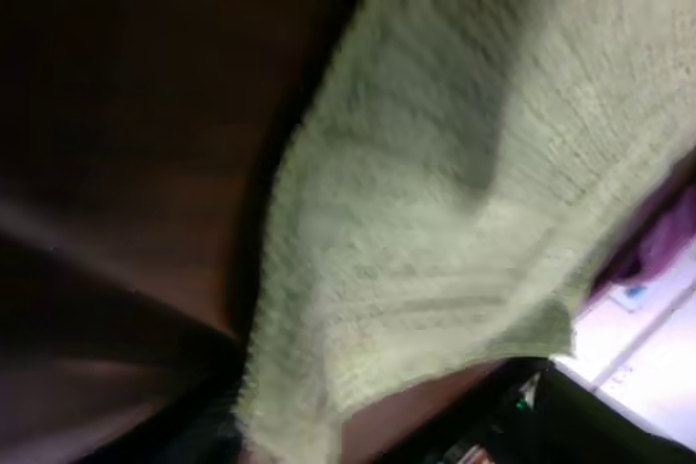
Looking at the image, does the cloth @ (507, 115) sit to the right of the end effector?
Yes
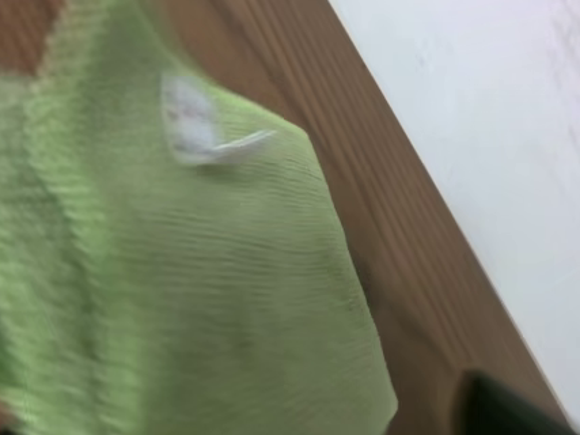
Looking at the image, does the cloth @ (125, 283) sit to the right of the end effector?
No
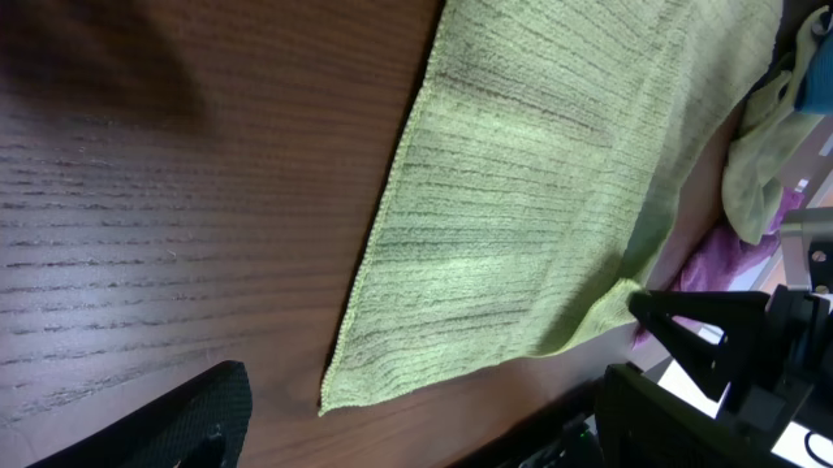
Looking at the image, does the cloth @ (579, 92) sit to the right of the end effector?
Yes
